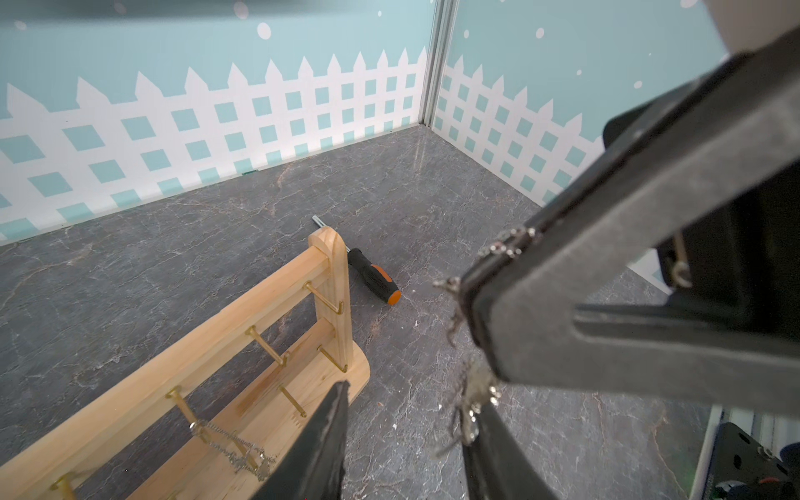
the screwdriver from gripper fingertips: 27.8 cm
